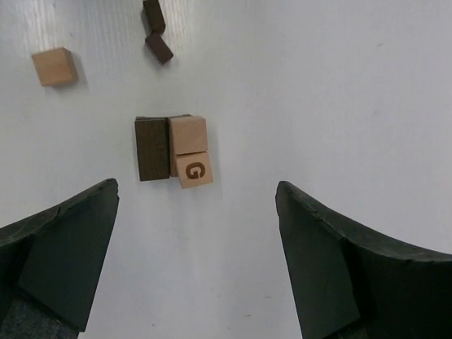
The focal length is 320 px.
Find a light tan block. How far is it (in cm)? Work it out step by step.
Location: (195, 171)
Opposite edges: (191, 154), (197, 186)
Span in pixels = √((197 − 191)² + (186 − 154)²) = 33 px
Actual span ≈ 3.0 cm
Distance from the camera = focal length × actual span / span in pixels = 320 × 3.0 / 33 = 29.1 cm
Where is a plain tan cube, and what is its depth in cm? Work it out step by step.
Location: (53, 63)
Opposite edges: (50, 50), (60, 85)
Span in pixels = √((60 − 50)² + (85 − 50)²) = 36 px
Actual span ≈ 3.2 cm
Distance from the camera = focal length × actual span / span in pixels = 320 × 3.2 / 36 = 28.4 cm
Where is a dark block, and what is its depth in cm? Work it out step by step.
Location: (153, 148)
Opposite edges: (151, 118), (154, 179)
Span in pixels = √((154 − 151)² + (179 − 118)²) = 61 px
Actual span ≈ 6.0 cm
Distance from the camera = focal length × actual span / span in pixels = 320 × 6.0 / 61 = 31.5 cm
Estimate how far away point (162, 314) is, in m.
0.395
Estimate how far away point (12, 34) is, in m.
0.308
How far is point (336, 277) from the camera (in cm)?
7.8
